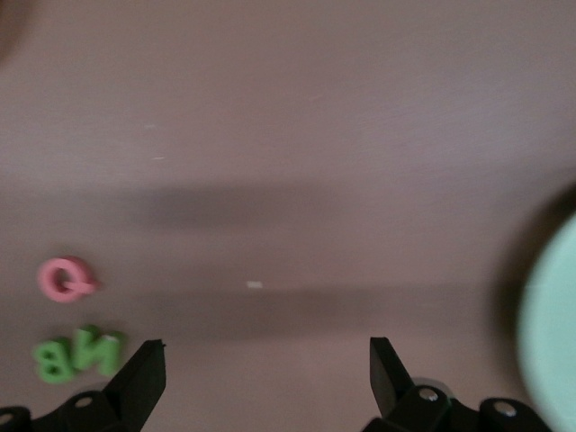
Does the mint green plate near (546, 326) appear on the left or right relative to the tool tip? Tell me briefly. Looks like right.
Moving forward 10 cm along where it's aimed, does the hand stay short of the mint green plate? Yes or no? no
